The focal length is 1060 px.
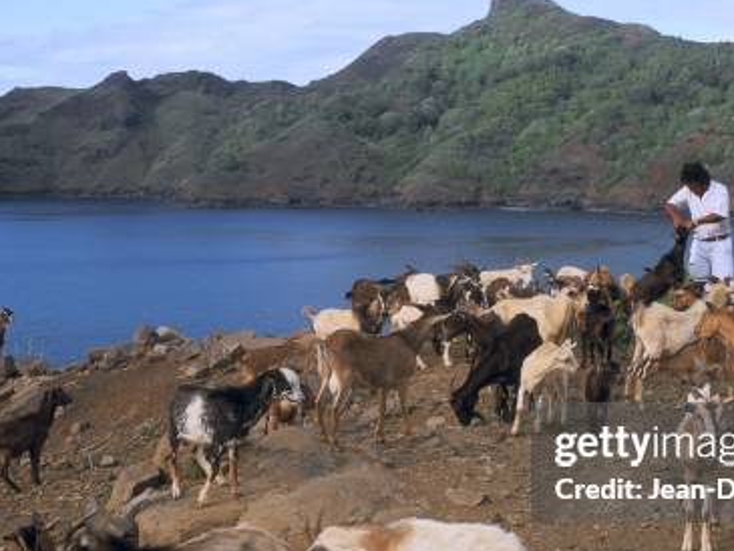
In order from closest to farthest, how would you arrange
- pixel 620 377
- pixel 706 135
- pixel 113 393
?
pixel 620 377
pixel 113 393
pixel 706 135

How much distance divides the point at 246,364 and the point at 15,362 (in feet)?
26.1

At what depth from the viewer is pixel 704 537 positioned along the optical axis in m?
7.20

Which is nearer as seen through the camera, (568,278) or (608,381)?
(608,381)

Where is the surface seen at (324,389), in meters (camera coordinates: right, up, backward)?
(-0.41, -1.11, -10.26)

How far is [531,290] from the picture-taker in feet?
57.6

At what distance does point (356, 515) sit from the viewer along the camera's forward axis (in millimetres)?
7671

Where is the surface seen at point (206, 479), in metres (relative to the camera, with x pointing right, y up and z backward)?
(-1.43, -1.81, -9.37)

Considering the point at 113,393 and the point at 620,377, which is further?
the point at 113,393

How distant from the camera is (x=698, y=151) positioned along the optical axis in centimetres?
7293

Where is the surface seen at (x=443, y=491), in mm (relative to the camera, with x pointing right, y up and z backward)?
(632, -1788, -8637)

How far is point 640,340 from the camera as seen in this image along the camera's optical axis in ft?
36.5

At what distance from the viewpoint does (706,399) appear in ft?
24.5

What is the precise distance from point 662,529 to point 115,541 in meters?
4.02

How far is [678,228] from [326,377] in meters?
4.82

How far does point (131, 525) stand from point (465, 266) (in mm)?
10714

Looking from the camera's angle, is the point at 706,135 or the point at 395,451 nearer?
the point at 395,451

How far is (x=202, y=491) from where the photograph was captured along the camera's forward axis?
27.6 ft

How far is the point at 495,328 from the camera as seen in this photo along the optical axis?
11.3m

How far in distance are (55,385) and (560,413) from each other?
8.81 metres

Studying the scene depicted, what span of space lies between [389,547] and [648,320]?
5.96 meters

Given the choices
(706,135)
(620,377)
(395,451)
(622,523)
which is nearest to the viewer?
(622,523)

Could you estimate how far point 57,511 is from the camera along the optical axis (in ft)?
35.0
